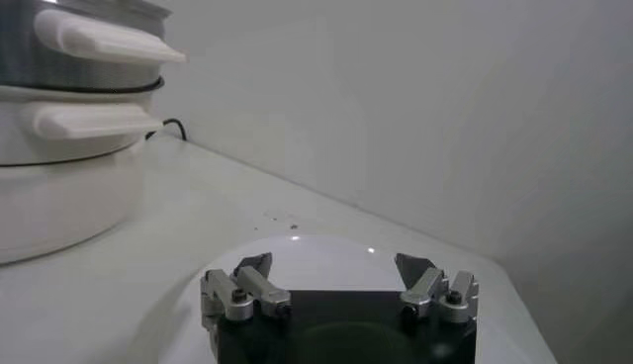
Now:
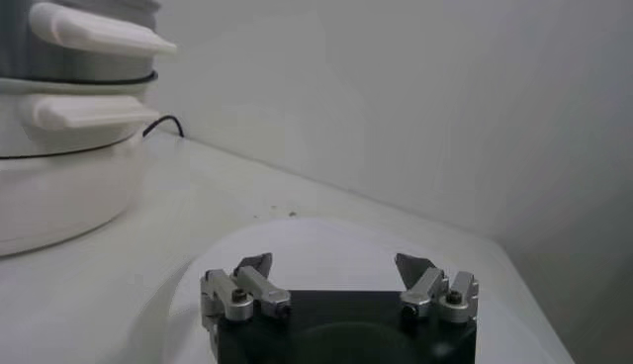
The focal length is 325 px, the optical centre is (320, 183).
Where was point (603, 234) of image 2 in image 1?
[608, 260]
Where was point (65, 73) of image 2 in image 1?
[69, 81]
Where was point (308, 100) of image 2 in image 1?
[313, 110]
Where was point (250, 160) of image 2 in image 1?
[252, 168]
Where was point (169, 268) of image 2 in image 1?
[166, 282]
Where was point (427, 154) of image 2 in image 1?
[432, 170]
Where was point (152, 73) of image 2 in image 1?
[159, 80]
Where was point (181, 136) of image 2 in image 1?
[184, 139]
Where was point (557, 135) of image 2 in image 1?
[565, 157]
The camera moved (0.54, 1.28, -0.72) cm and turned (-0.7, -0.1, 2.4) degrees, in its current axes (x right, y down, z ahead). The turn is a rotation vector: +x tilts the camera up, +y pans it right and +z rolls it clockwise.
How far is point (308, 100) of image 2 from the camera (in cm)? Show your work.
Same point in image 1: (313, 110)
Lens distortion: small
Without the rotation = (313, 110) rotated by (0.7, 0.1, -2.4) degrees = (310, 106)
Disparity in y = 106 − 100 = 6 px, too small to triangulate
Estimated depth ≈ 55.7 cm
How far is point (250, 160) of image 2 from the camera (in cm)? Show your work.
Same point in image 1: (252, 168)
Lens distortion: small
Without the rotation = (252, 168) rotated by (0.7, 0.1, -2.4) degrees = (252, 167)
Disparity in y = 167 − 160 = 7 px, too small to triangulate
Estimated depth ≈ 61.7 cm
